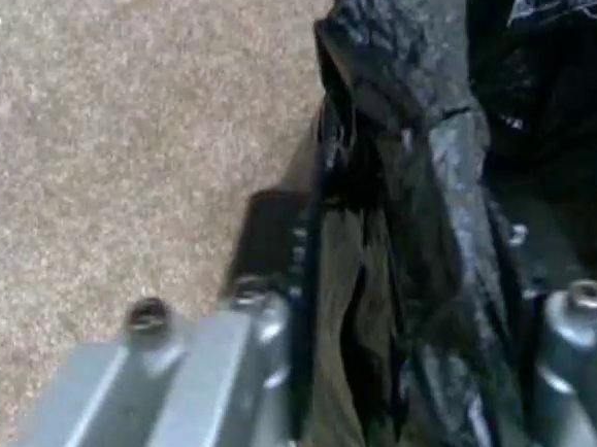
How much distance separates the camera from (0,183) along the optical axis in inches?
11.44

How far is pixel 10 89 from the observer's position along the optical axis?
0.995 ft

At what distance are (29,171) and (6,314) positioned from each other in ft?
0.20

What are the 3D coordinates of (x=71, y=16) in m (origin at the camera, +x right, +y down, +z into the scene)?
(-0.142, -0.099, 0.327)

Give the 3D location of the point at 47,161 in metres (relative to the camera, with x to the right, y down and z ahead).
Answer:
(-0.144, -0.028, 0.303)

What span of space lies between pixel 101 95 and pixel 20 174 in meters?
0.06

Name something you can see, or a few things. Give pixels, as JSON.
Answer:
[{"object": "black bag", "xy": [430, 163]}]

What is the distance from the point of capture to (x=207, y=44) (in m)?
0.36

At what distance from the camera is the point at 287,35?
0.39 meters

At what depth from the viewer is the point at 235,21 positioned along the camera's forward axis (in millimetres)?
377

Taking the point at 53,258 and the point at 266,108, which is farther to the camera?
the point at 266,108

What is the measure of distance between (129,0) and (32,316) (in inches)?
6.51

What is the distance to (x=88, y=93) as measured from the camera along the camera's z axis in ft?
1.05

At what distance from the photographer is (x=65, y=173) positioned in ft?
1.00

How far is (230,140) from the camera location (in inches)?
13.93

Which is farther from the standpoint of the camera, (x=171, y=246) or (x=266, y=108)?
(x=266, y=108)
